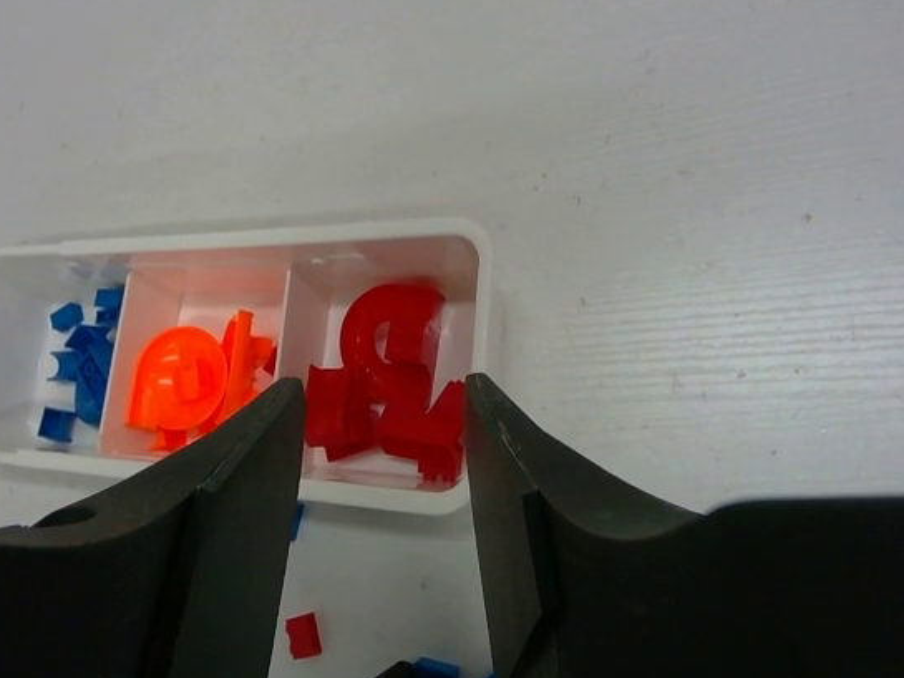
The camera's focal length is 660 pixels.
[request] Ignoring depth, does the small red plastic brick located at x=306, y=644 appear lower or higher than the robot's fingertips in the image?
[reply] lower
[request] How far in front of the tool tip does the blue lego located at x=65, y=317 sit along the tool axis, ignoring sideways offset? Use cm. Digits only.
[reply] 14.4
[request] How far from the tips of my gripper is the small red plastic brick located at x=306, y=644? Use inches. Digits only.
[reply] 6.8
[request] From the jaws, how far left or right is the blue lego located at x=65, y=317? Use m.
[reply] left: 0.181
